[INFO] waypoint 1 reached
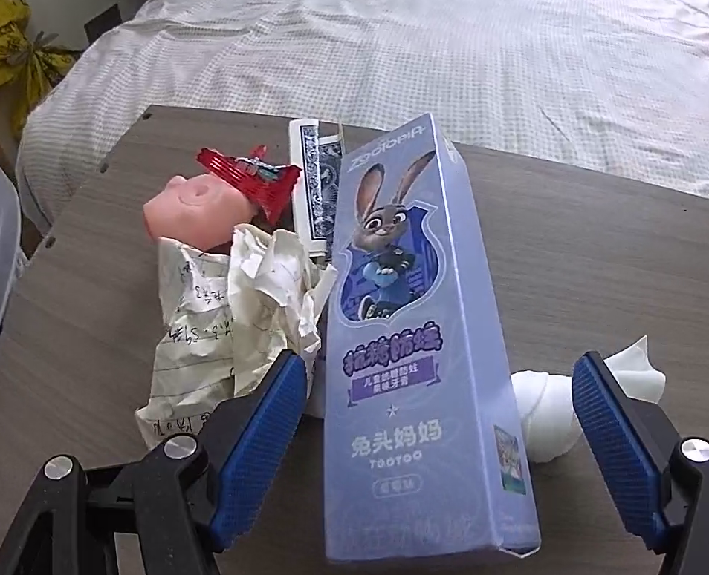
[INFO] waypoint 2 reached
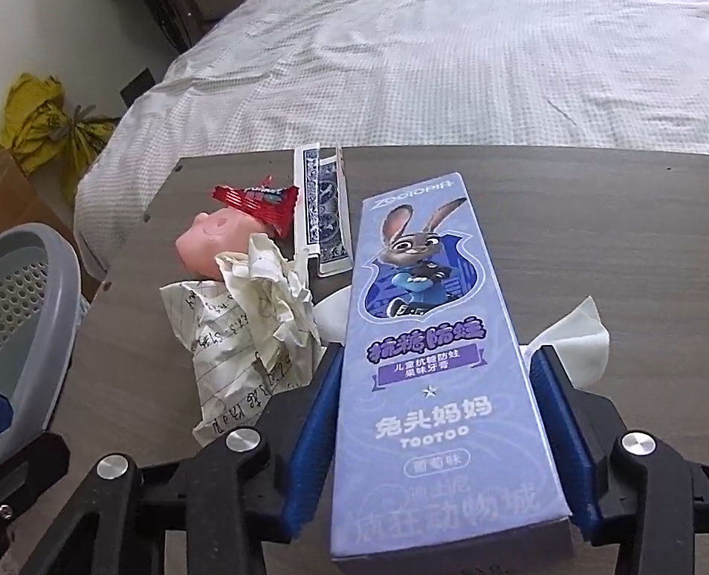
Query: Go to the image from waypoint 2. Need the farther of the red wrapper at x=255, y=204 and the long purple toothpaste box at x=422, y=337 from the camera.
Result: the red wrapper
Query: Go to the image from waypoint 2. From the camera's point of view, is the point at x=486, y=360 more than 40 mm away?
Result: yes
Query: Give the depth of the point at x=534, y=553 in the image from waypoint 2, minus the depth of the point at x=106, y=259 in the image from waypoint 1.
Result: -134 mm
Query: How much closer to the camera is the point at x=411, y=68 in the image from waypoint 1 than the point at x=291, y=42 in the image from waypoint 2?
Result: 197 mm
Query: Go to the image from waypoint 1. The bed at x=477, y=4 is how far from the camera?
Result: 499 mm
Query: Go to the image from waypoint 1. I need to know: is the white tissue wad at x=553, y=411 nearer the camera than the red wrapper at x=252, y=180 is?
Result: yes
